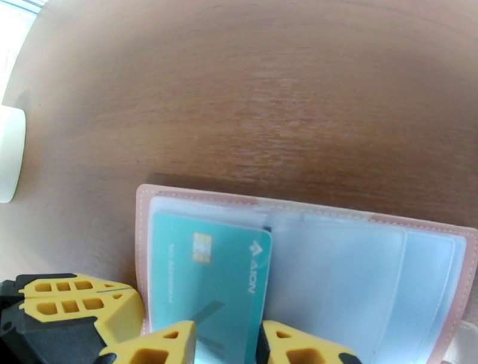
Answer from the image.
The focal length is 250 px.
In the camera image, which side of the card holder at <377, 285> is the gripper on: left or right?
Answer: Left
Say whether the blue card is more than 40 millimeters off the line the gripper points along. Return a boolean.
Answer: False
